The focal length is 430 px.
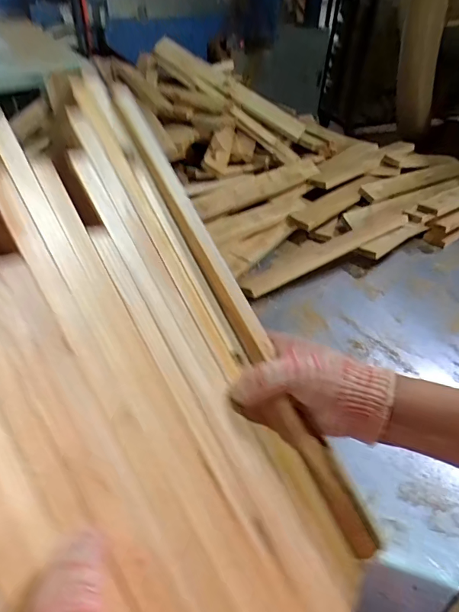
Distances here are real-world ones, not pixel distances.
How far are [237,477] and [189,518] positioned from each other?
2.15 inches

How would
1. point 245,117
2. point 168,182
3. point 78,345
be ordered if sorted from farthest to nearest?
1. point 245,117
2. point 168,182
3. point 78,345

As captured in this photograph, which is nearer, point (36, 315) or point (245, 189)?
point (36, 315)

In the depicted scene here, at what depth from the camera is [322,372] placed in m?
0.350

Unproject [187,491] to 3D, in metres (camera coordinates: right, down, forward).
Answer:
(-0.029, 0.128, 0.296)

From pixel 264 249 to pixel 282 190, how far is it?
9.53 inches

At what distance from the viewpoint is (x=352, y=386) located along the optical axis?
1.159ft

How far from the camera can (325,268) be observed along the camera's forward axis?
101.1cm

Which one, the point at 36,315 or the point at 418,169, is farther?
the point at 418,169

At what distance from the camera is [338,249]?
1.043 meters

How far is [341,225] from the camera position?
1.221m

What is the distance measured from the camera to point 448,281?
101.6 cm

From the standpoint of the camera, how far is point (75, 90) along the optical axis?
0.379m

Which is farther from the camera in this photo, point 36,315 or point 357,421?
point 357,421

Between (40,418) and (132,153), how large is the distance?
254 mm

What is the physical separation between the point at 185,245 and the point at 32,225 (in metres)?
0.136

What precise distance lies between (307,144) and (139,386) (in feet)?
4.277

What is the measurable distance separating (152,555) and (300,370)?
0.167 metres

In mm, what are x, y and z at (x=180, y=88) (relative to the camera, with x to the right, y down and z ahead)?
(-147, -651, 1279)

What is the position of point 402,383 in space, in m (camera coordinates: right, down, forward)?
(0.148, 0.066, 0.367)

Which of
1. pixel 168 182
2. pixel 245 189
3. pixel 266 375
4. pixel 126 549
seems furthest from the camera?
pixel 245 189

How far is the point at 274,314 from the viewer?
90.1 cm

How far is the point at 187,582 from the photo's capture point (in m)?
0.272
